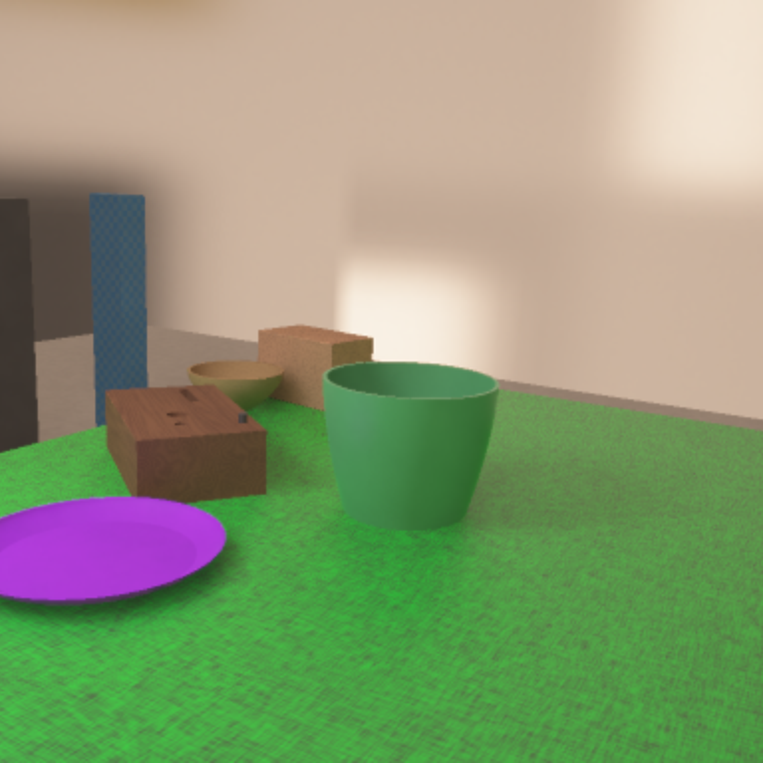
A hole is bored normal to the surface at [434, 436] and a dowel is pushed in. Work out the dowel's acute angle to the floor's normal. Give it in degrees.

83°.

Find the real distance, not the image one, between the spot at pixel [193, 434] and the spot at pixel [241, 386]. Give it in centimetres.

28 cm.

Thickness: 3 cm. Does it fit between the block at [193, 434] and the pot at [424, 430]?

Yep.

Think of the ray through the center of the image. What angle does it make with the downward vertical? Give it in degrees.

78°.

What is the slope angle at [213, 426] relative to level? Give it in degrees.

2°.

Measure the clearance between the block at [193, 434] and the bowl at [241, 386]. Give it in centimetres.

8 cm.

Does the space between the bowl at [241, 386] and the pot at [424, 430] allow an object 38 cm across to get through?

Nope.

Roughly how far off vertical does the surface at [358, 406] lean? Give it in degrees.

3°.

